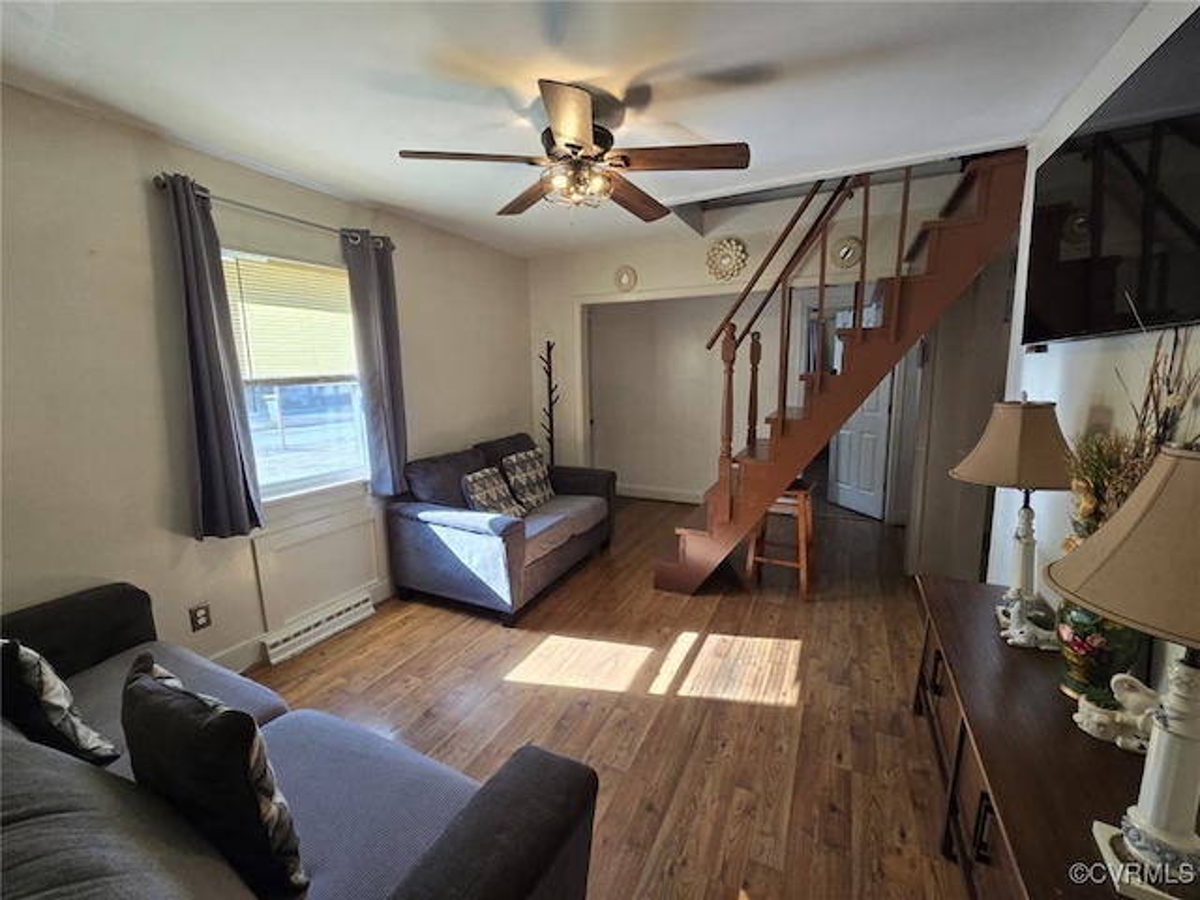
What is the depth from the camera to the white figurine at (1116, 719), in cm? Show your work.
Edge pixels: (1078, 698), (1152, 728)
True size across the line of sight ~ 16.9 cm
Size in the image = sqrt((1152 - 1078)**2 + (728 - 698)**2) = 80 px
Focal length ~ 490 px
Distance from the camera = focal length * true size / size in the image = 490 * 16.9 / 80 = 103.5 cm
